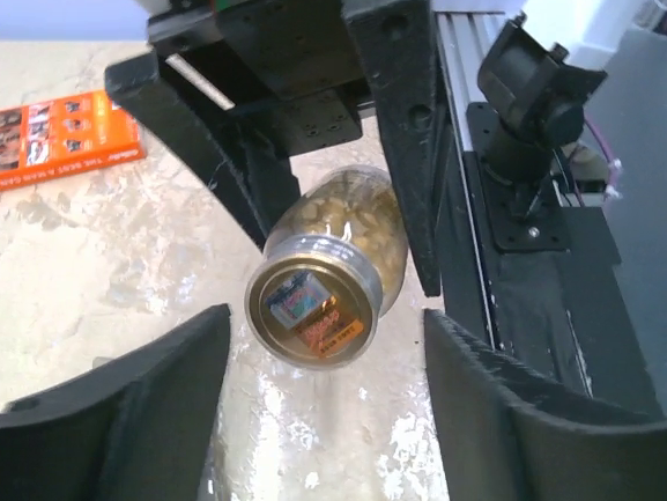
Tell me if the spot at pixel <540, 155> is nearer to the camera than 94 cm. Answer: yep
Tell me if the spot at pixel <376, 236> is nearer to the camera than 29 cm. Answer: yep
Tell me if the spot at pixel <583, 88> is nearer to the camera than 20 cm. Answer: nope
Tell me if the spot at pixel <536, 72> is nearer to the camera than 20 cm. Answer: nope
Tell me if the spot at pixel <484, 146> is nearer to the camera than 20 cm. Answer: nope
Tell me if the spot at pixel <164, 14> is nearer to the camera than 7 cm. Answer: nope
